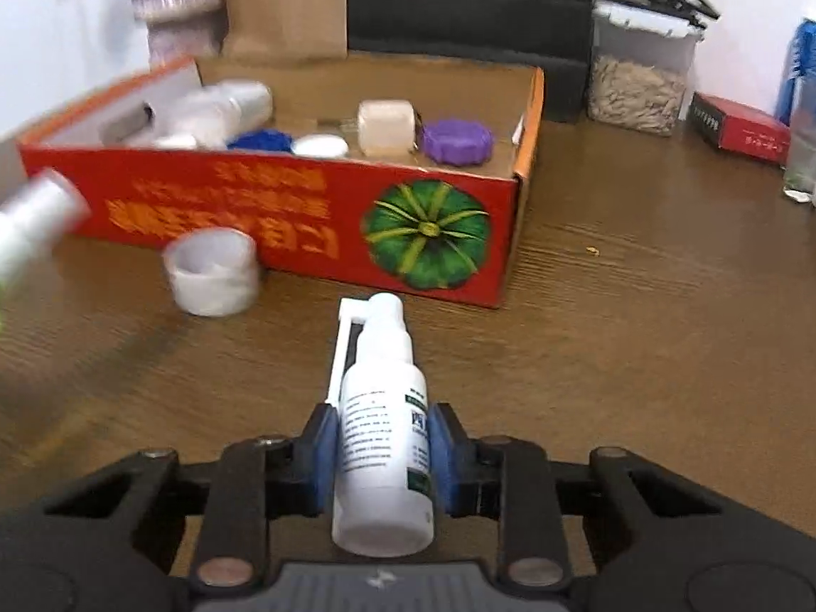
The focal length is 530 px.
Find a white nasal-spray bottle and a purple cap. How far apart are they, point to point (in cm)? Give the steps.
White nasal-spray bottle: pixel (383, 508), depth: about 11.7 cm
Purple cap: pixel (458, 143), depth: about 37.8 cm
Offset across the image: about 17.0 cm
Depth offset = 37.8 - 11.7 = 26.1 cm
Distance = sqrt(offset across the image^2 + depth offset^2) = sqrt(17.0^2 + 26.1^2) = 31.1 cm
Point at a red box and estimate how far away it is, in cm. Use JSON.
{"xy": [419, 226], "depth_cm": 23.8}
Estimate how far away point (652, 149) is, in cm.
43.4
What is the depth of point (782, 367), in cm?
21.5
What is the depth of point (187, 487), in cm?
8.7
